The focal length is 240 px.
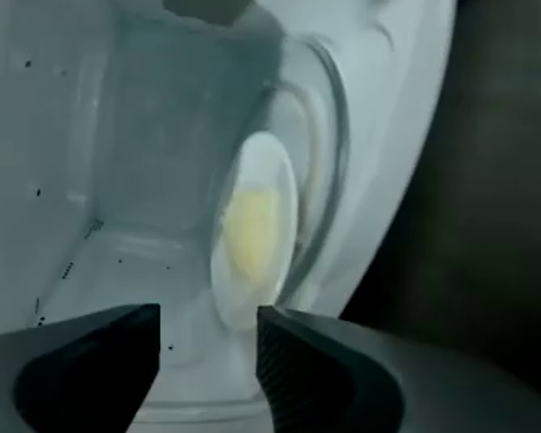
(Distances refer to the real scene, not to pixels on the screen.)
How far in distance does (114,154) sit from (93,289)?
0.562ft

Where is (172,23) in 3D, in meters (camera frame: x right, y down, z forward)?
(-0.097, -0.213, 0.205)

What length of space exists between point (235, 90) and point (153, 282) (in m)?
0.265

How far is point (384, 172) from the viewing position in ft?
0.379

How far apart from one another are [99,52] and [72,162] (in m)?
0.133

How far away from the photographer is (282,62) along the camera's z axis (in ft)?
0.639

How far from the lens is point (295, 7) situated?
0.471 ft

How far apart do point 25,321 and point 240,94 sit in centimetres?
33.1

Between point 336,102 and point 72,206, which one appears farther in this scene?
point 72,206

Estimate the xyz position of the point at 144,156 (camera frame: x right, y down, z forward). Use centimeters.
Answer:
(-16.3, -7.8, 28.5)

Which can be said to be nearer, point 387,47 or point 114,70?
point 387,47

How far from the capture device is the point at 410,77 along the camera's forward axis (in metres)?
0.099

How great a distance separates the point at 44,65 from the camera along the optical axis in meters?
0.112

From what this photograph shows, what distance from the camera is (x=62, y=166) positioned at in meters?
0.189

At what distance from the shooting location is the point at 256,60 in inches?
9.80

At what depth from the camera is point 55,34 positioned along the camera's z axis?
108mm

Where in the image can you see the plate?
(255,214)

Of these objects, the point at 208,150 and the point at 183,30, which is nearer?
the point at 183,30
